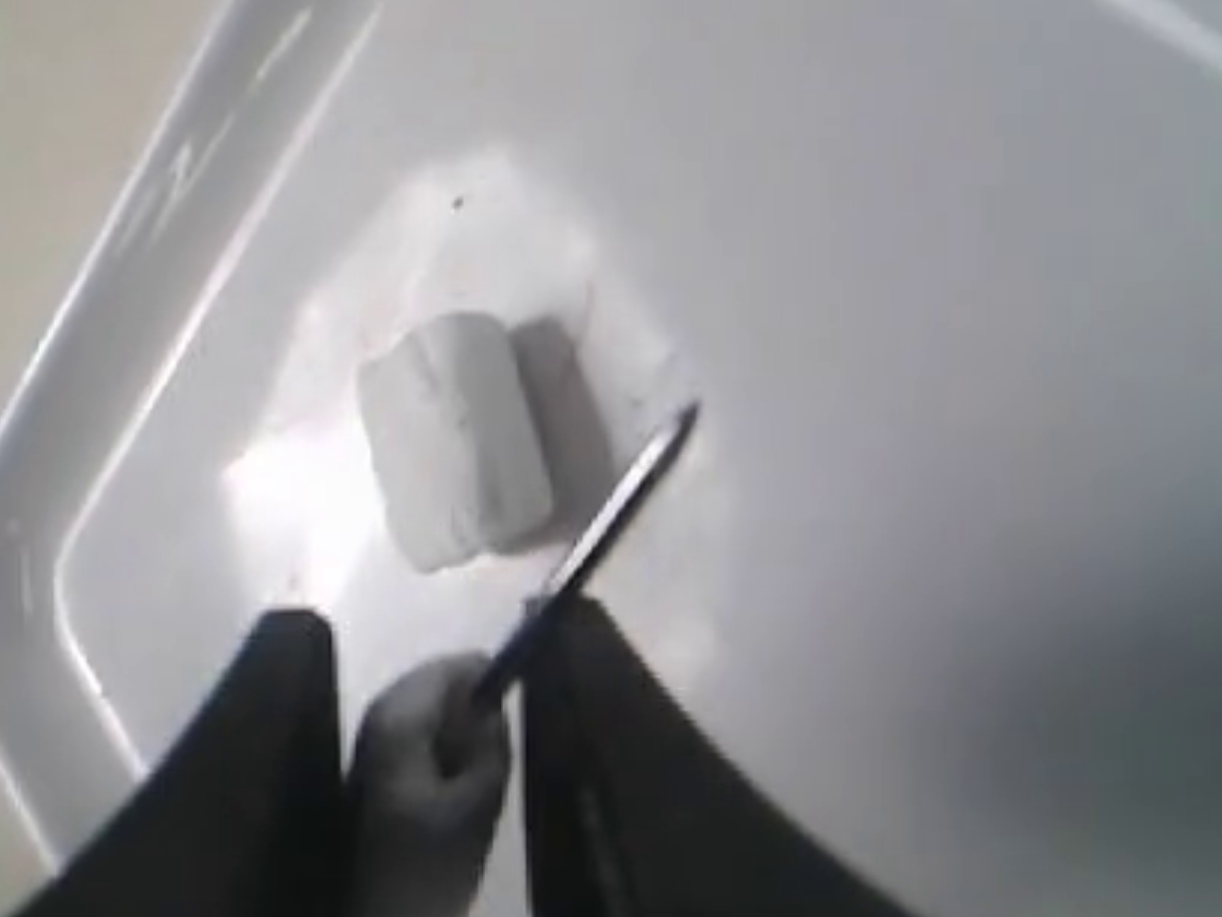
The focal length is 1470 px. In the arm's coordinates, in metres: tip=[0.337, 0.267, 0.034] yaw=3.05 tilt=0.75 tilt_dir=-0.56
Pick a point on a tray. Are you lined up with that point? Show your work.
Tray: at (855, 46)
Going straight down, the gripper lands at: (736, 612)
Offset right in the image ≈ 0.009 m
Offset up in the image ≈ 0.061 m
Image right, in the arm's axes = (cos(yaw), sin(yaw)) = (cos(3.05), sin(3.05)) = (-0.996, 0.091)
Image up, in the arm's axes = (-sin(yaw), cos(yaw)) = (-0.091, -0.996)
Move = offset right * image right + offset up * image up = 0.009 * (-0.996, 0.091) + 0.061 * (-0.091, -0.996) = (-0.015, -0.060) m
Target = tip + move = (0.337, 0.267) + (-0.015, -0.060) = (0.322, 0.207) m
Length of the move = sqrt((-0.015)^2 + (-0.060)^2) = 0.062 m
Lined up (within 0.02 m)? 0.062 >= 0.02, so no
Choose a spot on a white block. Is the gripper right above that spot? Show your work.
White block: at (443, 404)
Going straight down, the gripper lands at: (736, 612)
Offset right in the image ≈ -0.032 m
Offset up in the image ≈ 0.020 m
Image right, in the arm's axes = (cos(yaw), sin(yaw)) = (cos(3.05), sin(3.05)) = (-0.996, 0.091)
Image up, in the arm's axes = (-sin(yaw), cos(yaw)) = (-0.091, -0.996)
Move = offset right * image right + offset up * image up = -0.032 * (-0.996, 0.091) + 0.020 * (-0.091, -0.996) = (0.030, -0.023) m
Target = tip + move = (0.337, 0.267) + (0.030, -0.023) = (0.367, 0.244) m
Length of the move = sqrt(0.030^2 + (-0.023)^2) = 0.038 m
Lined up (within 0.02 m)? 0.038 >= 0.02, so no
